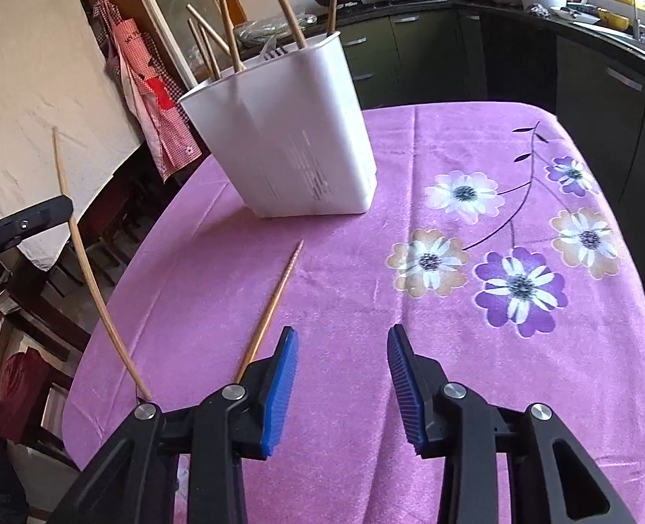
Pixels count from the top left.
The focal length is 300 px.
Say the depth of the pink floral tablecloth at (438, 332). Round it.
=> 18 cm
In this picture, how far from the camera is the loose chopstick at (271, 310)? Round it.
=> 24 cm
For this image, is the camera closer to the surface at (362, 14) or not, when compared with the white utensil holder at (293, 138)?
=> no
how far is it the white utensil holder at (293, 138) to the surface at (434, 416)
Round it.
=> 21 cm
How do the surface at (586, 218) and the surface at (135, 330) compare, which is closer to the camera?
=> the surface at (586, 218)
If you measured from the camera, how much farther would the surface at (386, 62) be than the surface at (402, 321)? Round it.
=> 119 cm
